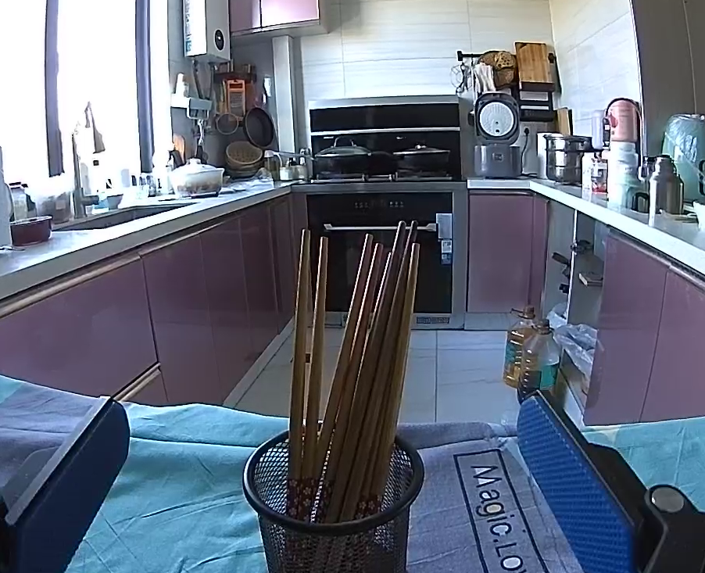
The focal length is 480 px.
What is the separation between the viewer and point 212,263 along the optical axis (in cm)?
159.8

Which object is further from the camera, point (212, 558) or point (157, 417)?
point (157, 417)

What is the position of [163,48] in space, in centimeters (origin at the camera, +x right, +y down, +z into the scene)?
(-96.6, -123.5, 212.4)

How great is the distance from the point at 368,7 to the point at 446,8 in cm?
48.4

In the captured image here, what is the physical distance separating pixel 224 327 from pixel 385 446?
5.110 feet

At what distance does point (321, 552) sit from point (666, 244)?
937 millimetres

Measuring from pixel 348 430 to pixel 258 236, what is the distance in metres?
1.899

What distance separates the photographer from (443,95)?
102.61 inches

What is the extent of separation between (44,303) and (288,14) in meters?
2.309

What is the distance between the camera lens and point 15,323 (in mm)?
705

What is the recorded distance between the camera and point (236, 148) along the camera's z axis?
274.4 centimetres

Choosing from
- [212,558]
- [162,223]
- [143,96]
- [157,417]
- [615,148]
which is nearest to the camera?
[212,558]

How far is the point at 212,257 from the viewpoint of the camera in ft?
5.239

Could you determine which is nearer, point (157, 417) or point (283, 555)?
point (283, 555)

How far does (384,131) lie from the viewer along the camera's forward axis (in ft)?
8.518

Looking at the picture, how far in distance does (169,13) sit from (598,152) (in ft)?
7.251

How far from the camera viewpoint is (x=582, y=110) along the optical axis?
214.9cm

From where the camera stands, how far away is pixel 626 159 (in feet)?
5.034

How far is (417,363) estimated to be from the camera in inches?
86.47

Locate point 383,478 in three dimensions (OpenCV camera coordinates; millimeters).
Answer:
(17, 101, 237)

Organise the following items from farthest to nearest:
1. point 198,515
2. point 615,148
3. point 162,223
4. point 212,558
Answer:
point 615,148, point 162,223, point 198,515, point 212,558

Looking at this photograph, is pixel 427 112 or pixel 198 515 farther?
pixel 427 112

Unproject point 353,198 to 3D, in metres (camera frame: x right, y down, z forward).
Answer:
(0.008, -0.448, 2.434)
